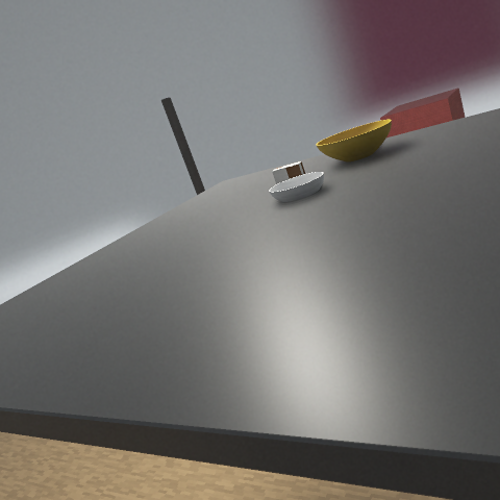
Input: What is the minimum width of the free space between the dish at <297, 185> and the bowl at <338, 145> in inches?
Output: 4.2
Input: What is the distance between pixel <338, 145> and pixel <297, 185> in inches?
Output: 5.1
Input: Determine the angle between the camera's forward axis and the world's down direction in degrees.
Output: 75
